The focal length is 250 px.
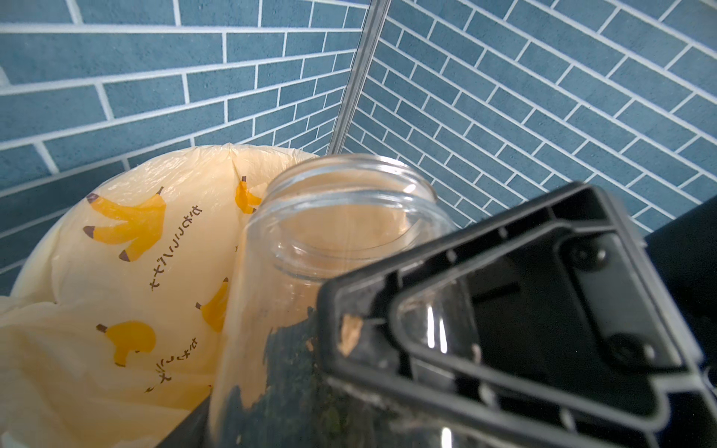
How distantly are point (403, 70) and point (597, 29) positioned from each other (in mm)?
372

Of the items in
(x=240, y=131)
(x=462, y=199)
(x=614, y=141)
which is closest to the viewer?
(x=240, y=131)

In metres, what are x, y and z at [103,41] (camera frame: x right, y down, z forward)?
(-0.229, -0.174, 0.234)

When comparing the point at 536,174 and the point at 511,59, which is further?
the point at 536,174

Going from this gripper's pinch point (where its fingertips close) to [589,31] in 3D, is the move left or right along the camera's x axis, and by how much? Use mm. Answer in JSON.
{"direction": "right", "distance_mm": 449}

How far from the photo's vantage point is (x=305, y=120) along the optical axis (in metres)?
0.62

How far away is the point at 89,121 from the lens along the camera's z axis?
0.26 m

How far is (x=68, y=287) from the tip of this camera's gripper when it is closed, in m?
0.16

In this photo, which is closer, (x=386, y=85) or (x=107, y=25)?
(x=107, y=25)

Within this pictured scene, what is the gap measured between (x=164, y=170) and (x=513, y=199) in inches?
29.93

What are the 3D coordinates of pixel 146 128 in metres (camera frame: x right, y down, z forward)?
(-0.253, -0.130, 0.311)

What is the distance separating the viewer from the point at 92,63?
23.5cm

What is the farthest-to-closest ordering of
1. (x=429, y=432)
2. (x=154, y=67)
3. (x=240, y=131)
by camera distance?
(x=240, y=131) → (x=154, y=67) → (x=429, y=432)

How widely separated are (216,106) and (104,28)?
5.99 inches

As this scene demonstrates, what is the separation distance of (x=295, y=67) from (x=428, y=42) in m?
0.34

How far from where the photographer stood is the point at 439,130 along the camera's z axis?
2.232ft

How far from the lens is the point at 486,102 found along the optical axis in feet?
1.97

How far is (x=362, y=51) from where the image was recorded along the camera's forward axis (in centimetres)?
64.5

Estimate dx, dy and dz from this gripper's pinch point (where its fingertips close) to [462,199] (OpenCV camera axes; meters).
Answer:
(0.333, -0.161, 0.649)

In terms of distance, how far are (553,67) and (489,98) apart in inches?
4.66

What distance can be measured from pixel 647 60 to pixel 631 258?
2.258 feet

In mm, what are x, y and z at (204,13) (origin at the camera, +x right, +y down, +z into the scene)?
(-169, -247, 292)

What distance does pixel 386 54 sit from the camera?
0.65 meters

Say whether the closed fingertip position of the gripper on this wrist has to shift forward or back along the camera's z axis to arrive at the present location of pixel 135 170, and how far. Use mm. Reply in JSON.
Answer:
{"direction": "forward", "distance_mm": 79}

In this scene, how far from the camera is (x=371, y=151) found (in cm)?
80.6

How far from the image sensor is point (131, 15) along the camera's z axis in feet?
0.79

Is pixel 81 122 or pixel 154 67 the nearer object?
pixel 81 122
